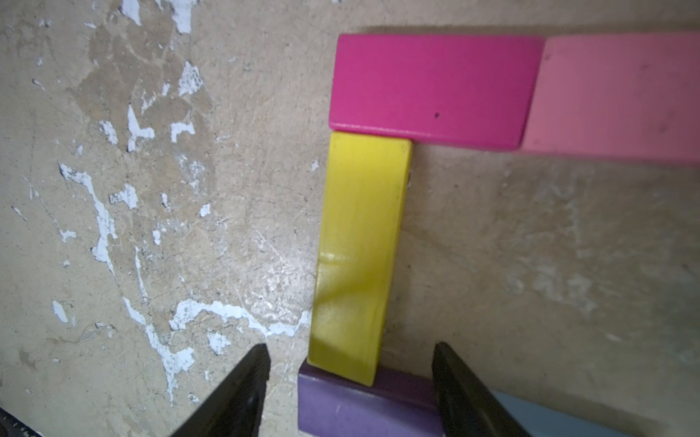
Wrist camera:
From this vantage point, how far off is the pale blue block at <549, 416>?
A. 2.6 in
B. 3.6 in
B.
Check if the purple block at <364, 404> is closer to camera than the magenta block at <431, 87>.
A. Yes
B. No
B.
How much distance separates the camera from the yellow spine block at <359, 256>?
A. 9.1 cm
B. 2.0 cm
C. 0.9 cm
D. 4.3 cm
A.
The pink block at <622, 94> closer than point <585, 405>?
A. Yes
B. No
A.
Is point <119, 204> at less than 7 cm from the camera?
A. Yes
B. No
B.
